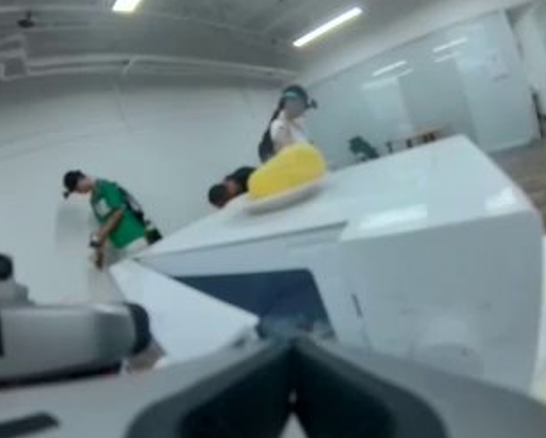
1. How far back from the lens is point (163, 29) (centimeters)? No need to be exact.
322 cm
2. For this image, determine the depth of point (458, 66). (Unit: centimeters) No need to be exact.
356 cm
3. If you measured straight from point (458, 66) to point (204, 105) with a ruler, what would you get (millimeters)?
4329 mm
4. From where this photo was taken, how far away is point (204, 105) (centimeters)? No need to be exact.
392 cm
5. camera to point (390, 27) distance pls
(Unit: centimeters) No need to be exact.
395 cm
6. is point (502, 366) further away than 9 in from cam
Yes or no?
No
